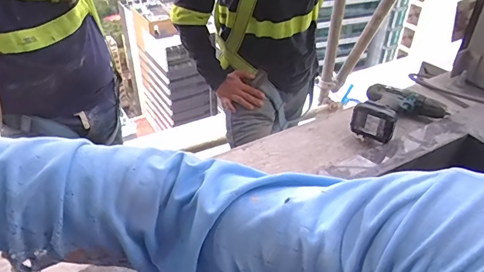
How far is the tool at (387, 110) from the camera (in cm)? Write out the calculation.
Edges: (368, 87), (448, 114)
Real size parallel to the image plane ≈ 17.5 cm
Size in pixels = √((448 - 368)² + (114 - 87)²) = 84 px
Focal length ≈ 390 px
Distance = focal length · real size / size in pixels = 390 · 17.5 / 84 = 81.2 cm
